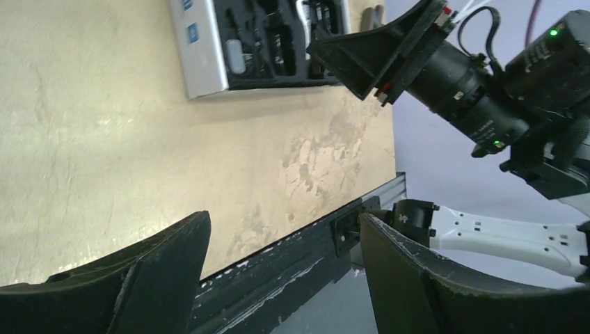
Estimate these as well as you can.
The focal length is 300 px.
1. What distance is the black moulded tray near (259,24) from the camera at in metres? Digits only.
0.323
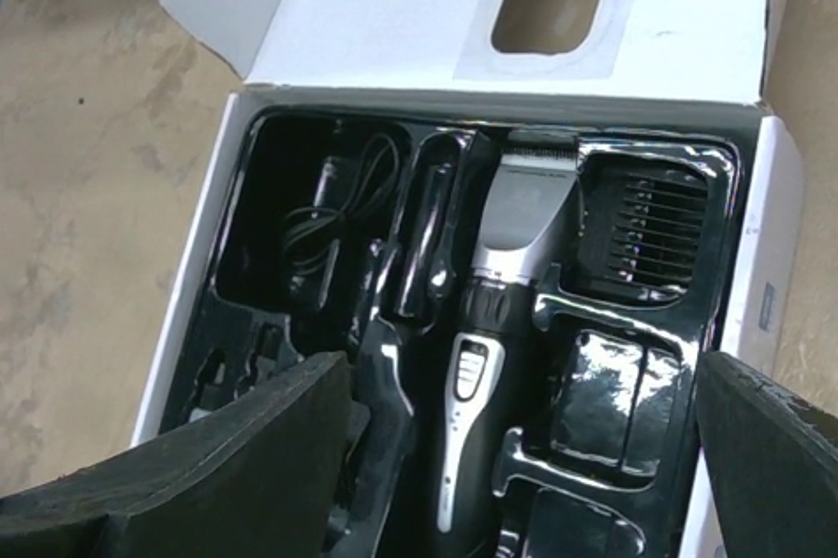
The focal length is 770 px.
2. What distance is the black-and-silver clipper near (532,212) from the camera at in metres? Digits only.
0.303
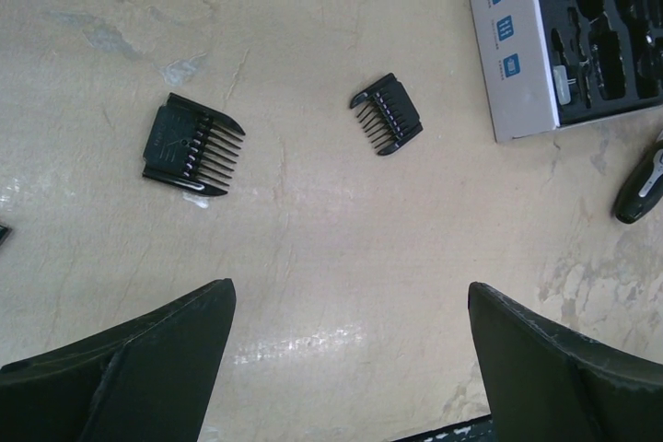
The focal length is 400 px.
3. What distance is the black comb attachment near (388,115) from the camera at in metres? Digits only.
0.287
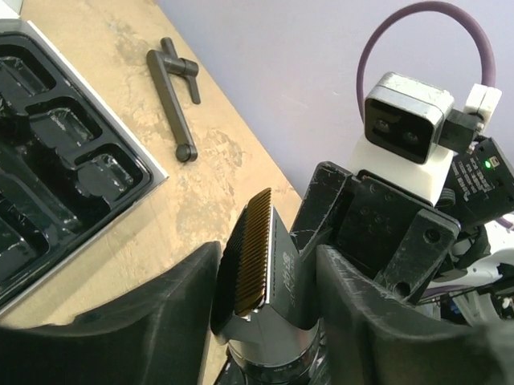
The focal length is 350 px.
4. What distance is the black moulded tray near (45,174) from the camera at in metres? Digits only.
0.304
